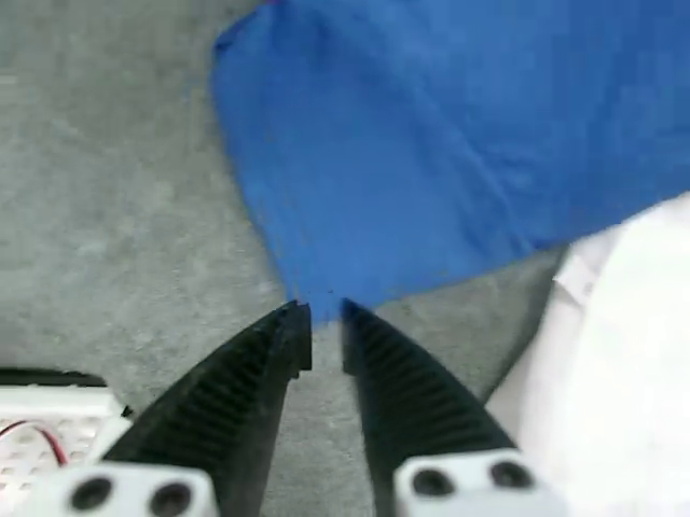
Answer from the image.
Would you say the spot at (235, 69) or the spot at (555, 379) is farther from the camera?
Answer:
the spot at (555, 379)
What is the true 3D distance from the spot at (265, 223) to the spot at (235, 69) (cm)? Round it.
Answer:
5 centimeters
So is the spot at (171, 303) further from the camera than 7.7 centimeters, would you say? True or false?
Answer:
true
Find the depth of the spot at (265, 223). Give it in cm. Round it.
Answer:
18 centimeters
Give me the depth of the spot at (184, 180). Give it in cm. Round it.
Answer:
18 centimeters
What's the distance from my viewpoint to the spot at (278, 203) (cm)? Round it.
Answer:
18 centimeters
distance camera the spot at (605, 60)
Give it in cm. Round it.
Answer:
18 centimeters
